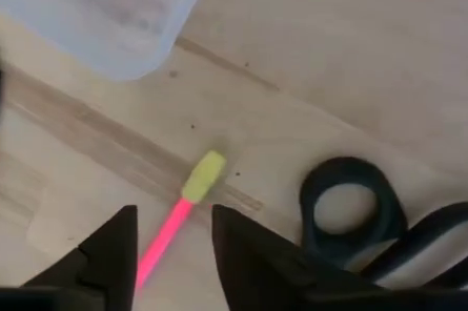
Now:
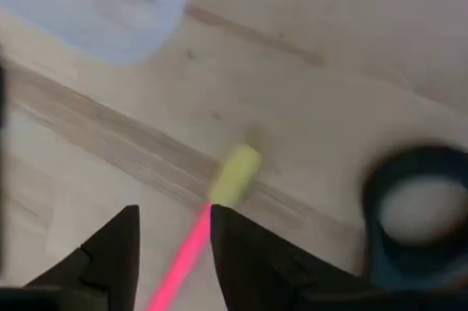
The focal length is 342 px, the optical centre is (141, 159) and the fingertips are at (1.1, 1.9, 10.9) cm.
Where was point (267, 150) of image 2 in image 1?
[230, 156]
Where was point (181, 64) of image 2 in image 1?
[165, 82]
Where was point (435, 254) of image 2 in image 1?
[348, 241]
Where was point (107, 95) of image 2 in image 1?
[99, 102]
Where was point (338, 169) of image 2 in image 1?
[282, 174]
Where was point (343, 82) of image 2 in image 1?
[290, 106]
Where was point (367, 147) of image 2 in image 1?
[305, 158]
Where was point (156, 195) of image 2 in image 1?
[136, 191]
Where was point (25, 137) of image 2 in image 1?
[17, 133]
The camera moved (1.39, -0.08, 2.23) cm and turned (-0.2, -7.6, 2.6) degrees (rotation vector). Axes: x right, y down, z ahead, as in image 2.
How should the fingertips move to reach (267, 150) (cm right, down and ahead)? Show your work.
Match in image 1: (230, 156)
Lens distortion: small
Without the rotation = (230, 156) rotated by (0.2, 7.6, -2.6) degrees = (280, 149)
Shift in x = 280 − 267 = 13 px
Pixels from centre = 280 − 141 = 139 px
Depth = (focal length × move right − pixels from centre × move ahead) ÷ shift = (342 × 1.39 − 139 × 2.23) ÷ 13 = (475.38 − 309.97) ÷ 13 = 165.41 ÷ 13 = 12.7 cm
Right of the camera = (x − centre x) × depth ÷ focal length = (267 − 141) × 12.7 ÷ 342 = 4.7 cm
Down from the camera = (y − centre y) × depth ÷ focal length = (150 − 159) × 12.7 ÷ 342 = -0.3 cm
From the fingertips = (right, down, depth) − fingertips = (4.7, -0.3, 12.7) − (1.1, 1.9, 10.9) = (3.6, -2.2, 1.8) cm
Between the fingers? no
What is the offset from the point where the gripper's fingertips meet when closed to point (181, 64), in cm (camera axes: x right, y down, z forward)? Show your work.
Match in image 1: (165, 82)
Lens distortion: small
Without the rotation = (165, 82) rotated by (0.2, 7.6, -2.6) degrees = (208, 77)
Shift in x = 208 − 181 = 27 px
Pixels from centre = 208 − 141 = 67 px
Depth = (focal length × move right − pixels from centre × move ahead) ÷ shift = (342 × 1.39 − 67 × 2.23) ÷ 27 = (475.38 − 149.41) ÷ 27 = 325.97 ÷ 27 = 12.1 cm
Right of the camera = (x − centre x) × depth ÷ focal length = (181 − 141) × 12.1 ÷ 342 = 1.4 cm
Down from the camera = (y − centre y) × depth ÷ focal length = (64 − 159) × 12.1 ÷ 342 = -3.4 cm
From the fingertips = (right, down, depth) − fingertips = (1.4, -3.4, 12.1) − (1.1, 1.9, 10.9) = (0.3, -5.3, 1.2) cm
Between the fingers? no
